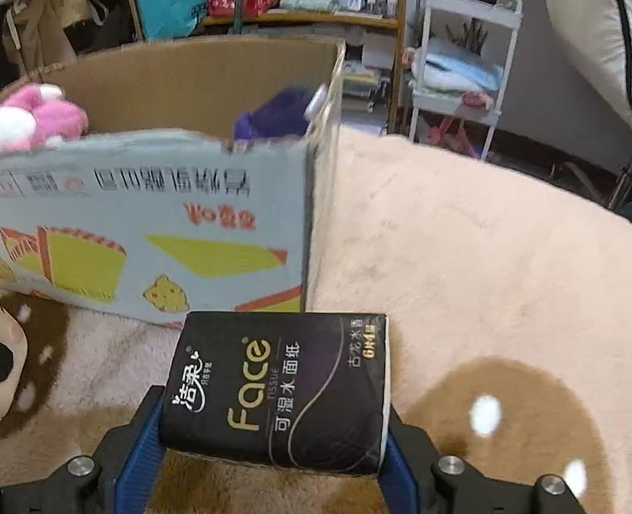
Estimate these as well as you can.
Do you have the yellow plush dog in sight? no
fuzzy brown-patterned blanket visible? yes
Is there a black tissue pack in view? yes
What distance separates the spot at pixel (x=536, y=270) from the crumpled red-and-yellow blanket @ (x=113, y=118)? crumpled red-and-yellow blanket not visible
camera to the spot at pixel (x=147, y=49) distance pls 20 cm
